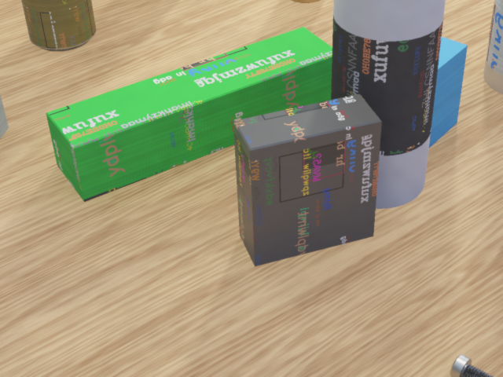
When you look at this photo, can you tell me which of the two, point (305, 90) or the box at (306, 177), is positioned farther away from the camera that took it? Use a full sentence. Of point (305, 90) and the box at (306, 177), the more remote from the camera is point (305, 90).
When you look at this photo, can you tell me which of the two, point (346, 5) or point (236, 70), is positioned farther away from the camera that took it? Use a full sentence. Of point (346, 5) and point (236, 70), the more remote from the camera is point (236, 70).
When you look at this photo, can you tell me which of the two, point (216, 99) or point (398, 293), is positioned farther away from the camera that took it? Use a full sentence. Of point (216, 99) and point (398, 293), the more remote from the camera is point (216, 99).
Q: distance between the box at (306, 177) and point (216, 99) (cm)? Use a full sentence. From the box at (306, 177) to point (216, 99) it is 11.6 cm.
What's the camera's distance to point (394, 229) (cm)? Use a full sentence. The camera's distance to point (394, 229) comes out to 52.4 cm.
